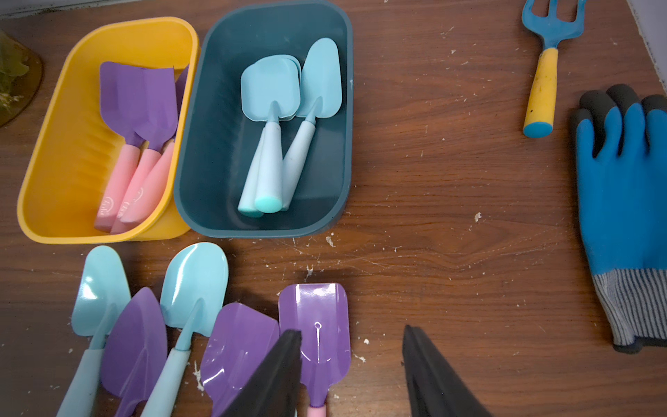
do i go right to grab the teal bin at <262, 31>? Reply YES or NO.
NO.
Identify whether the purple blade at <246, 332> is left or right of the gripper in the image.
left
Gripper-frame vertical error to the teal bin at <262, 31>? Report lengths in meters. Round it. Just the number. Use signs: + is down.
-0.14
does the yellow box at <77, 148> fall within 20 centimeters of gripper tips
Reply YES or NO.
NO.
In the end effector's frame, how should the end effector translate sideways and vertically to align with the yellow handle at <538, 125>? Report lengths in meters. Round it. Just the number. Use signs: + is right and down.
0.21, -0.05
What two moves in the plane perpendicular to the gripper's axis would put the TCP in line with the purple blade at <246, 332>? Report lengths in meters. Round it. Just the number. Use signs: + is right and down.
-0.10, 0.12
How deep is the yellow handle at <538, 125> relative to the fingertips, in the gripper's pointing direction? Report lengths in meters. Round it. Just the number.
0.21
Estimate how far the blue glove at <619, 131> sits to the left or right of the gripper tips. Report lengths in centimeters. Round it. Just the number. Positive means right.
28
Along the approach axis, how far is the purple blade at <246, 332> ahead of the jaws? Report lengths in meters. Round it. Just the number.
0.09
